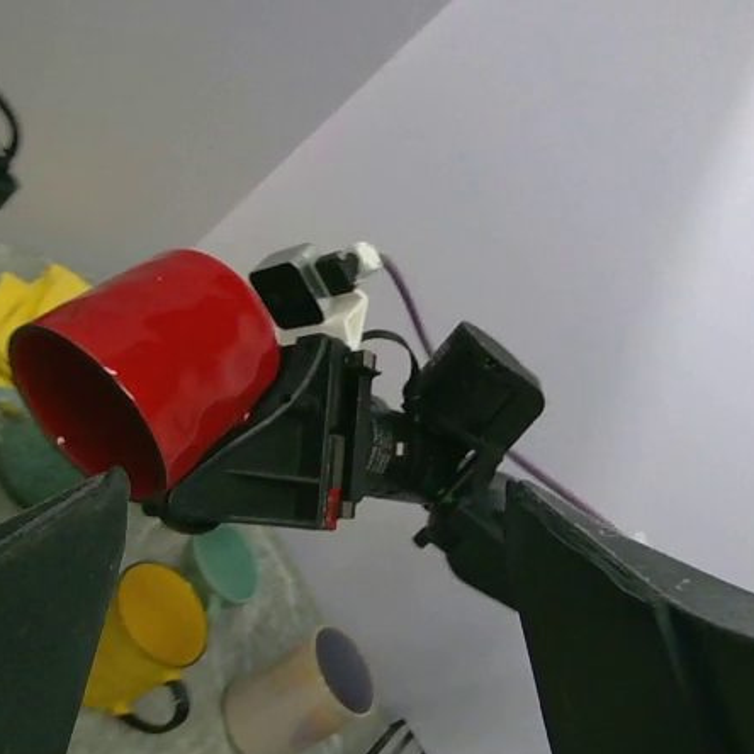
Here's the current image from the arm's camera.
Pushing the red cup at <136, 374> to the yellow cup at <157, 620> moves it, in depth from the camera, farther
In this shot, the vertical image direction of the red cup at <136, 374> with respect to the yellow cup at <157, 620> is up.
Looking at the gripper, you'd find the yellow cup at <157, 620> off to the left in this shot.
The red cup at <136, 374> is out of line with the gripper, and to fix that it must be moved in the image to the right.
